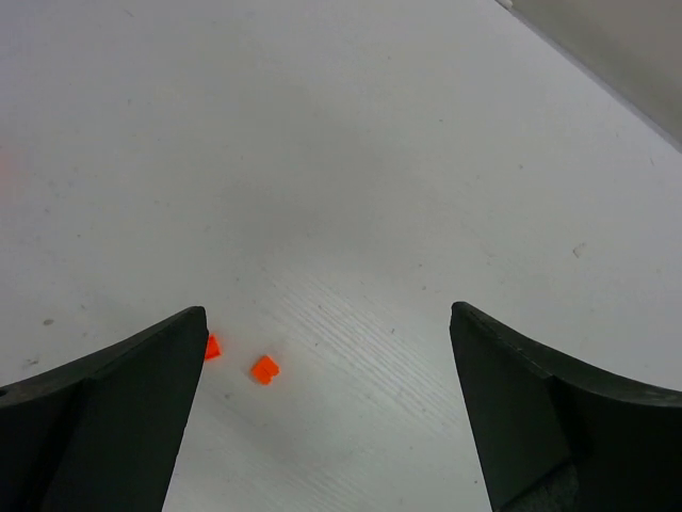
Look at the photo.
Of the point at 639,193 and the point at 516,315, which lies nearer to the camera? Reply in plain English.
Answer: The point at 516,315 is nearer.
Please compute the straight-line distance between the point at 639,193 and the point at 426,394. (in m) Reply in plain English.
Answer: It comes to 0.303 metres.
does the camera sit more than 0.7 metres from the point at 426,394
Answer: no
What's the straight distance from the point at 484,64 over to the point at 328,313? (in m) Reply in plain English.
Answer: ~0.290 metres
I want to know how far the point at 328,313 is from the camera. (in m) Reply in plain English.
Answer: It's 0.322 metres away.
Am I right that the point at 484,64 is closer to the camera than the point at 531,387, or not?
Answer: no
